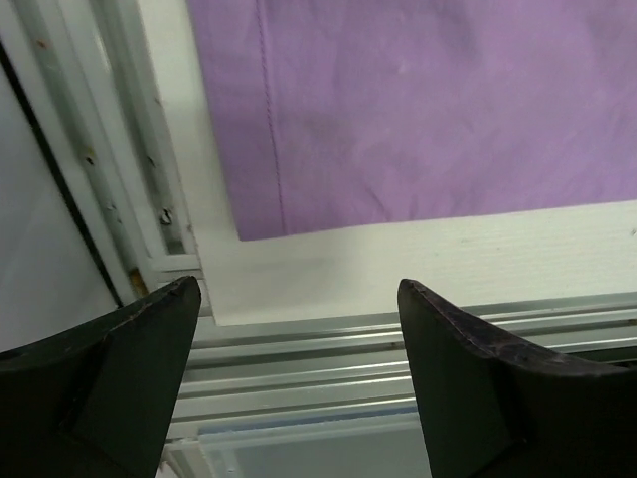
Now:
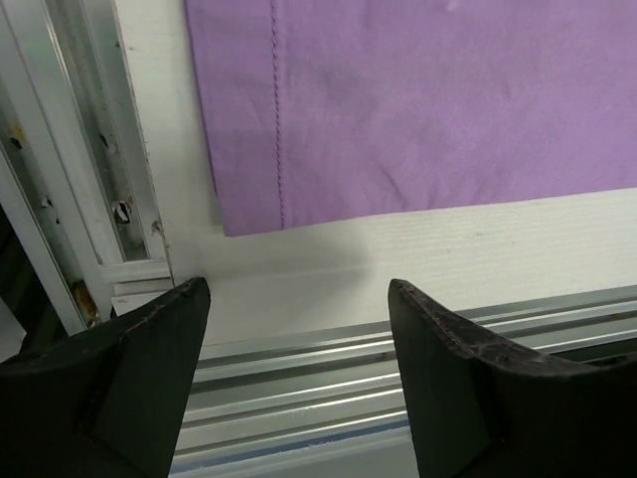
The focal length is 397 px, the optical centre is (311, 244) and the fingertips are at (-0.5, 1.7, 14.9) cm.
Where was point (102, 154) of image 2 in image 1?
[150, 172]
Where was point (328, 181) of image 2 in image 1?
[321, 199]
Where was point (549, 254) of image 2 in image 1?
[537, 259]
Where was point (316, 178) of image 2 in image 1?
[310, 197]
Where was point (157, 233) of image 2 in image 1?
[190, 235]
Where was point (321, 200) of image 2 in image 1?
[316, 214]
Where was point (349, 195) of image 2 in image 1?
[340, 209]
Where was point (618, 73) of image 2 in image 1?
[573, 108]
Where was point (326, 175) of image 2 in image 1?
[318, 194]
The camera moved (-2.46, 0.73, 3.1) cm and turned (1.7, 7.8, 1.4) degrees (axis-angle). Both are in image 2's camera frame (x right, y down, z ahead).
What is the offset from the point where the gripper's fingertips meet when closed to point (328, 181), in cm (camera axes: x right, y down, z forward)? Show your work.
In image 1: (321, 199)
Lens distortion: small
With the camera's turn undone = (321, 199) rotated by (-1.7, -7.8, -1.4) degrees = (266, 211)
Disparity in x = 266 - 328 = -62 px
Pixels from centre = 266 - 311 = -45 px
Depth = (focal length × move right - pixels from centre × move ahead) / disparity = (397 × (-2.46) - (-45) × 3.1) / (-62) = (-976.62 - (-139.5)) / (-62) = -837.12 / (-62) = 13.5 cm
Right of the camera = (x - centre x) × depth / focal length = (328 - 311) × 13.5 / 397 = 0.6 cm
Down from the camera = (y - centre y) × depth / focal length = (181 - 244) × 13.5 / 397 = -2.1 cm
Offset = (right, down, depth) - fingertips = (0.6, -2.1, 13.5) - (-0.5, 1.7, 14.9) = (1.1, -3.8, -1.4) cm
Between the fingers? no
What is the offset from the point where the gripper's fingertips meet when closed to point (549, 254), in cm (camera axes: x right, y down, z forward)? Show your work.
In image 1: (537, 259)
Lens distortion: small
With the camera's turn undone = (537, 259) rotated by (-1.7, -7.8, -1.4) degrees = (471, 265)
Disparity in x = 471 - 549 = -78 px
Pixels from centre = 471 - 311 = 160 px
Depth = (focal length × move right - pixels from centre × move ahead) / disparity = (397 × (-2.46) - 160 × 3.1) / (-78) = (-976.62 - 496) / (-78) = -1472.62 / (-78) = 18.9 cm
Right of the camera = (x - centre x) × depth / focal length = (549 - 311) × 18.9 / 397 = 11.3 cm
Down from the camera = (y - centre y) × depth / focal length = (254 - 244) × 18.9 / 397 = 0.5 cm
Offset = (right, down, depth) - fingertips = (11.3, 0.5, 18.9) - (-0.5, 1.7, 14.9) = (11.8, -1.2, 4.0) cm
Between the fingers? no
